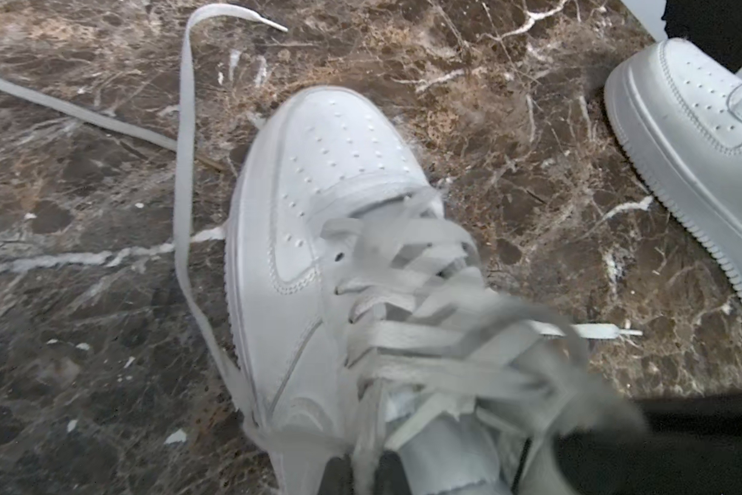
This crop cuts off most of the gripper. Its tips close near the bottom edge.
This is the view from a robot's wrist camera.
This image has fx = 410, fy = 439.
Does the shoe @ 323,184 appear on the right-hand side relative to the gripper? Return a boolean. false
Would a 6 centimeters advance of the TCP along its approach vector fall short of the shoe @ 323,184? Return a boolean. true
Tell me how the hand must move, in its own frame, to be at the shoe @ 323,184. left by 1.2 centimeters, up by 3.2 centimeters, forward by 9.7 centimeters
